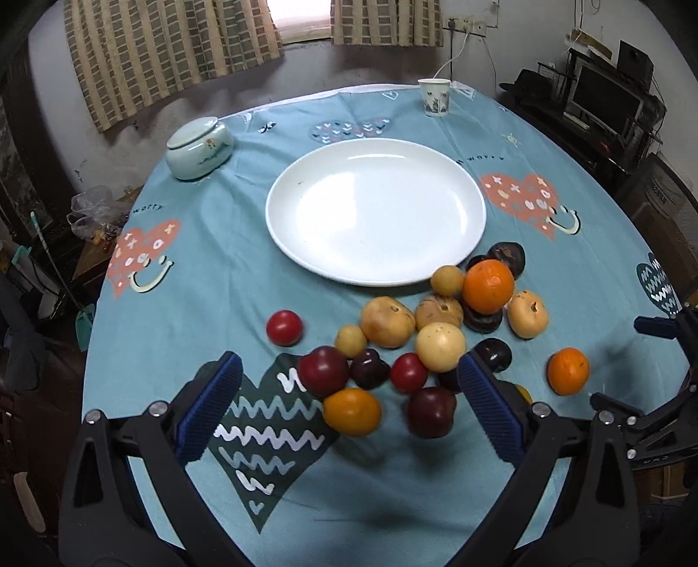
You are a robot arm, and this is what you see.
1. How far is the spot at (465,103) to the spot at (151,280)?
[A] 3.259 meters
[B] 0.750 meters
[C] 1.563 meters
B
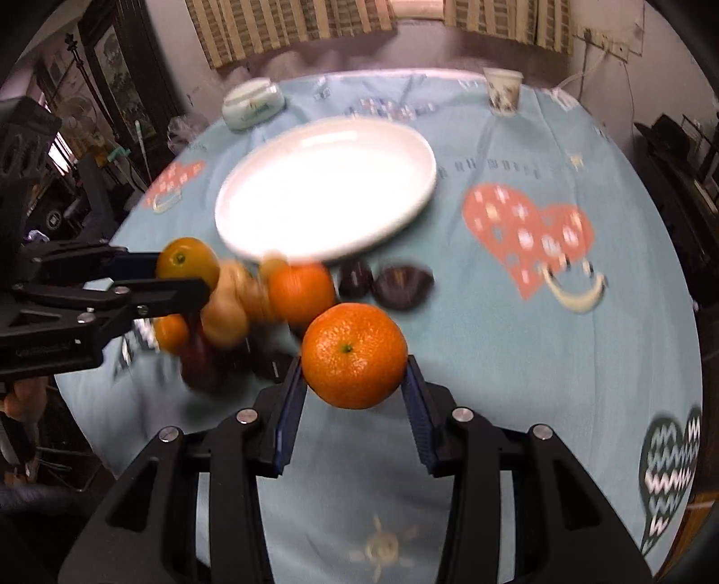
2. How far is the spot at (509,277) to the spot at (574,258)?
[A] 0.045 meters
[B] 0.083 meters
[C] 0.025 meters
B
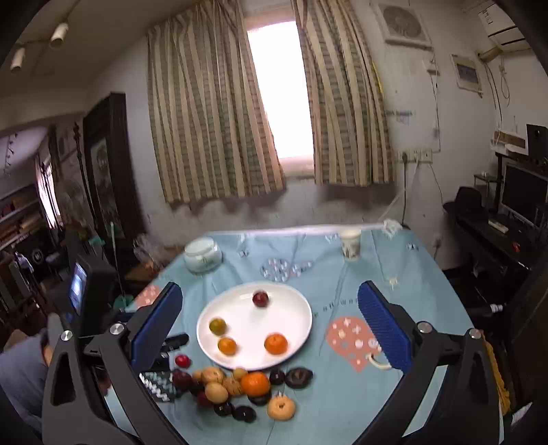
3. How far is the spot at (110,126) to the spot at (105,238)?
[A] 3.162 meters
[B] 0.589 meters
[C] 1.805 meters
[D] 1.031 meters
D
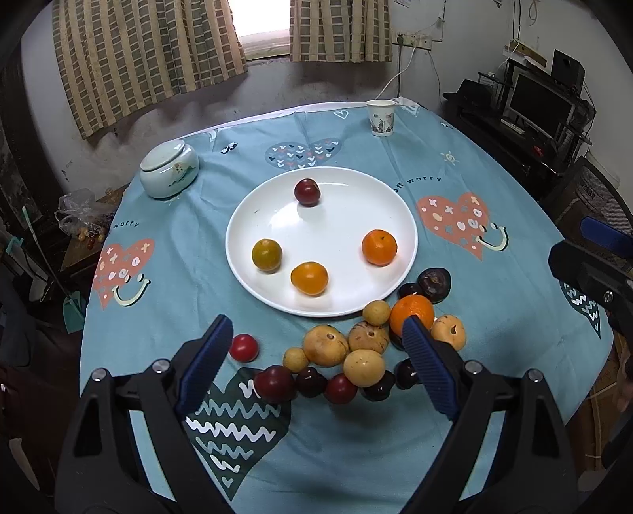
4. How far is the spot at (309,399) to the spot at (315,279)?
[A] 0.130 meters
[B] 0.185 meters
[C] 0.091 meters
A
